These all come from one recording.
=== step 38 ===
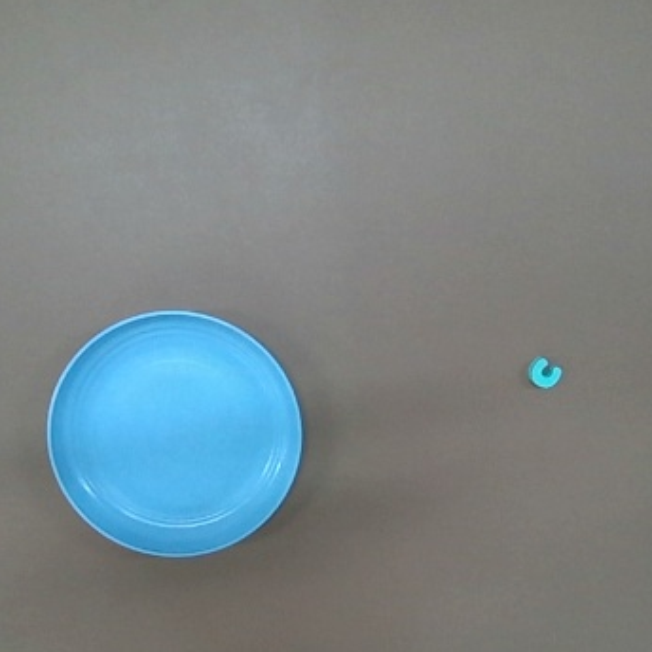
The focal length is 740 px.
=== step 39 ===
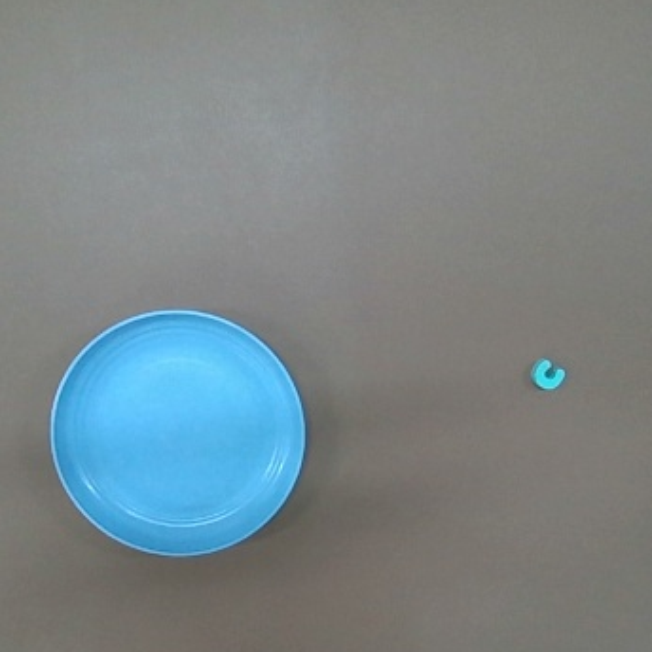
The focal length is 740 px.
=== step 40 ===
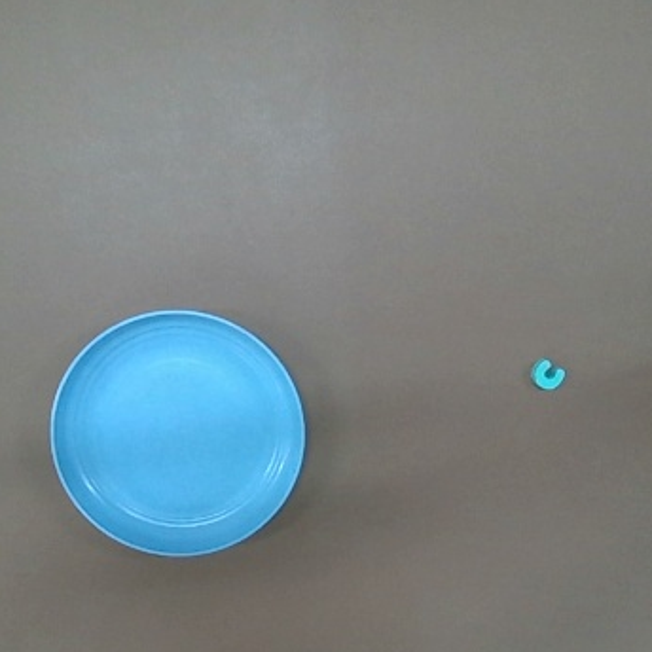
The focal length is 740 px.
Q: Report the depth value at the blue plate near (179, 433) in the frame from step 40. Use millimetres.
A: about 598mm
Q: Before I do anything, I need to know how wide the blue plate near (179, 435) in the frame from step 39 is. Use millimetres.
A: about 202mm
